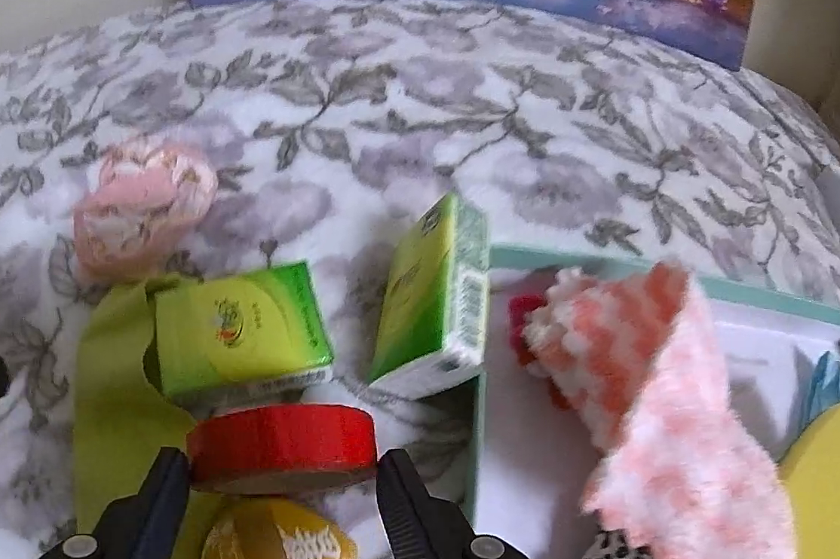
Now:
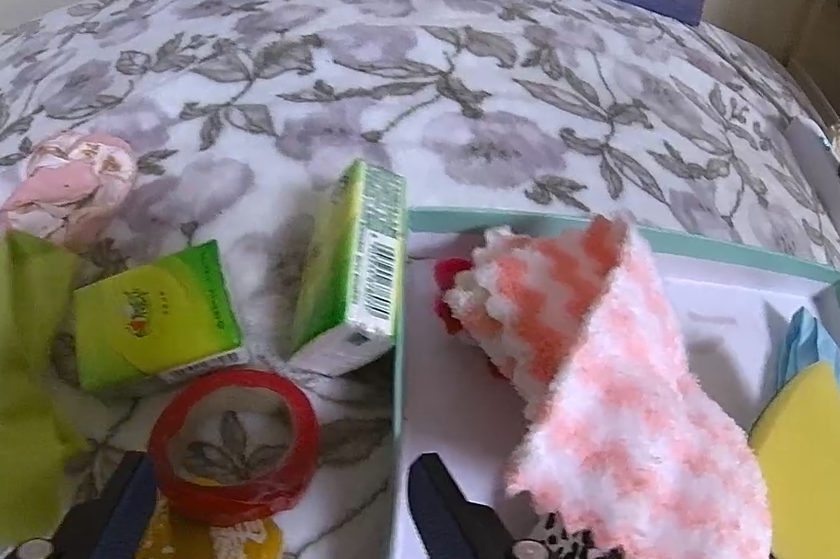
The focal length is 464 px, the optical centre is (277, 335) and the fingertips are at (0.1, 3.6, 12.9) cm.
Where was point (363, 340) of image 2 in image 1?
[452, 367]
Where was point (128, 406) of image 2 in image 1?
[206, 414]
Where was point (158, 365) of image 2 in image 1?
[248, 376]
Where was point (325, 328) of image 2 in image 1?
[419, 354]
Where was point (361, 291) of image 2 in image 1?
[456, 321]
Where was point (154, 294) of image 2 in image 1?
[246, 306]
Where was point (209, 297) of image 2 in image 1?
[301, 315]
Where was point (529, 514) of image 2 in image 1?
[595, 530]
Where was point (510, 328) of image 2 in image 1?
[584, 362]
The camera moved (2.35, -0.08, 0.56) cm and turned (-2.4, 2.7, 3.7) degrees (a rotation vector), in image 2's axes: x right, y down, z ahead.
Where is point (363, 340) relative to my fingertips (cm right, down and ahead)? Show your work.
In image 1: (452, 367)
Lens distortion: too large to triangulate
Estimated depth ≈ 13.3 cm
Right of the camera = (x − centre x) × depth / focal length = (363 − 277) × 13.3 / 464 = 2.5 cm
Down from the camera = (y − centre y) × depth / focal length = (340 − 335) × 13.3 / 464 = 0.1 cm
Offset = (right, down, depth) − fingertips = (2.5, 0.1, 13.3) − (0.1, 3.6, 12.9) = (2.4, -3.5, 0.4) cm
Would closing now pinch that exact spot? no
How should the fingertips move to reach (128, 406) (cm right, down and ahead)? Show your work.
In image 1: (206, 414)
Lens distortion: too large to triangulate
Estimated depth ≈ 17.7 cm
Right of the camera ≈ -5.9 cm
Down from the camera ≈ 2.8 cm
Offset = (right, down, depth) − fingertips = (-5.9, 2.8, 17.7) − (0.1, 3.6, 12.9) = (-6.0, -0.8, 4.8) cm
Would closing now pinch that exact spot? no
